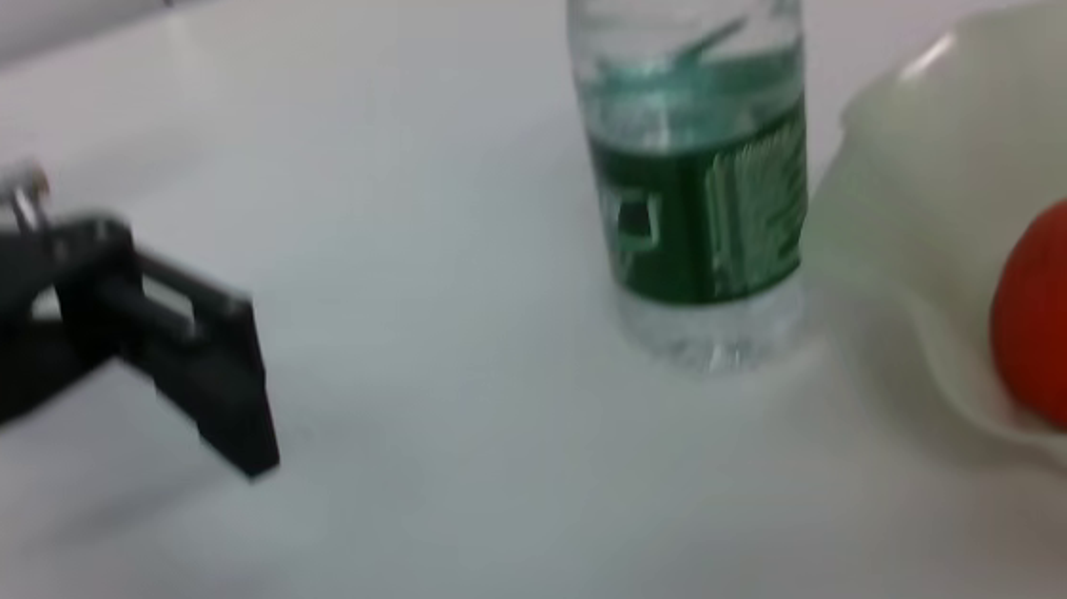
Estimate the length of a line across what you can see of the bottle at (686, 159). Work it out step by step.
Actual size ~ 5.6 cm
Endpoints: (593, 161), (806, 157)
Size in pixels = sqrt((806 - 593)**2 + (161 - 157)**2) = 213 px
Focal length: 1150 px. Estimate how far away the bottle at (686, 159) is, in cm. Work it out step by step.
Distance from the camera = focal length * actual size / size in pixels = 1150 * 5.6 / 213 = 30.2 cm
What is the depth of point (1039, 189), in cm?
35.7
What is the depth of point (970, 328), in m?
0.322
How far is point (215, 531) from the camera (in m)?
0.341
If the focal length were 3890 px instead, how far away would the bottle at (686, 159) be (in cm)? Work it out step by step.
Distance from the camera = focal length * actual size / size in pixels = 3890 * 5.6 / 213 = 102.3 cm
